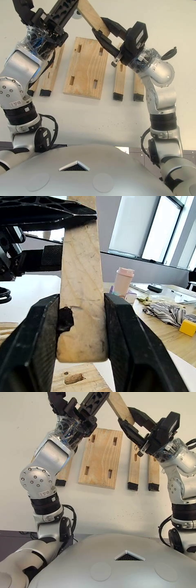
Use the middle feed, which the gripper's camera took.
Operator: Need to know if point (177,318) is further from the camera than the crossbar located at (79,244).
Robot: Yes
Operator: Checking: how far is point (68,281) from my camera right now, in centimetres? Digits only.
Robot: 10.1
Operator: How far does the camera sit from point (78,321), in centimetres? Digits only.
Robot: 8.8
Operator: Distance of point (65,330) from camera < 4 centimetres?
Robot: No
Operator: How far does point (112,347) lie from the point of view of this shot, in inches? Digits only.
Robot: 2.9
